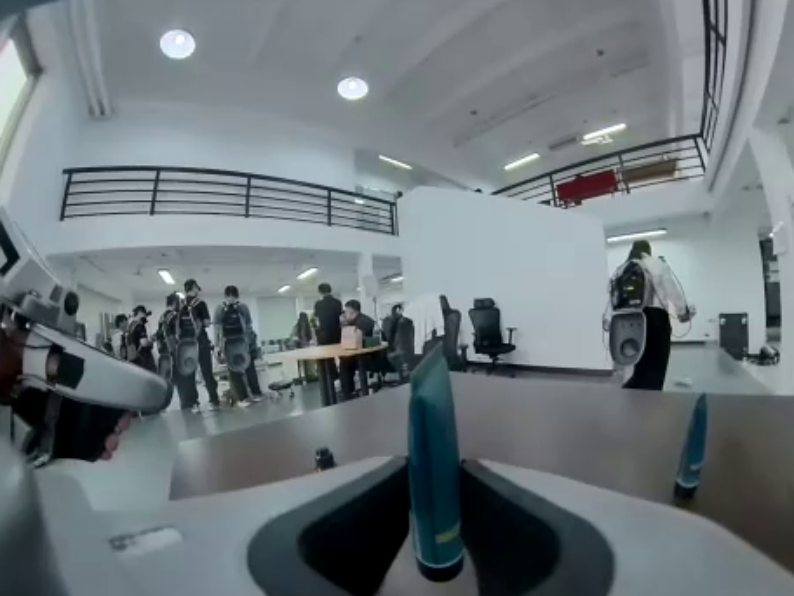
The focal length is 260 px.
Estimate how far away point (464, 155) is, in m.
7.059
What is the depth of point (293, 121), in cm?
399.2
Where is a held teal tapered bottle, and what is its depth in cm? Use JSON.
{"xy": [432, 457], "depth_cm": 9.5}
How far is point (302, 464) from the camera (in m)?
0.345
